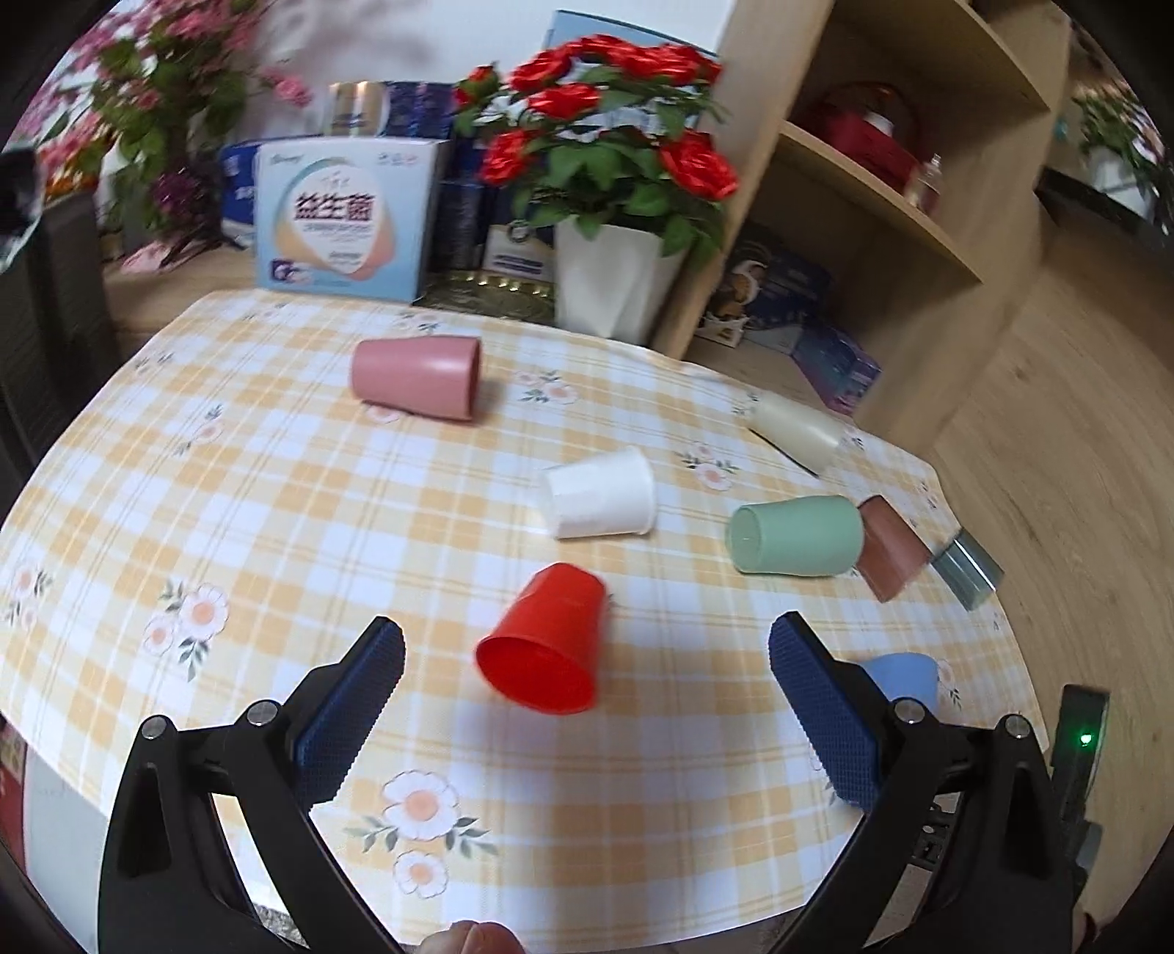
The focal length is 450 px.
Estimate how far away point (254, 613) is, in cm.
20.8
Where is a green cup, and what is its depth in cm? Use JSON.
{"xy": [795, 533], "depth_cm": 31.8}
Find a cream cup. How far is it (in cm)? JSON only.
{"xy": [795, 430], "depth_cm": 46.7}
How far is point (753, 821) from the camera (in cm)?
20.3
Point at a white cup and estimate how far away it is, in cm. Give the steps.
Pixel: (602, 494)
Edge pixels: (596, 455), (602, 536)
Apparent span = √((602 - 596)² + (536 - 455)²) = 81 px
True span ≈ 5.5 cm
Depth = focal length × true span / apparent span = 450 × 5.5 / 81 = 30.6 cm
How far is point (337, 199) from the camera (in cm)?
44.1
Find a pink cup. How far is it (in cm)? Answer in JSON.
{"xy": [417, 376], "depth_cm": 33.1}
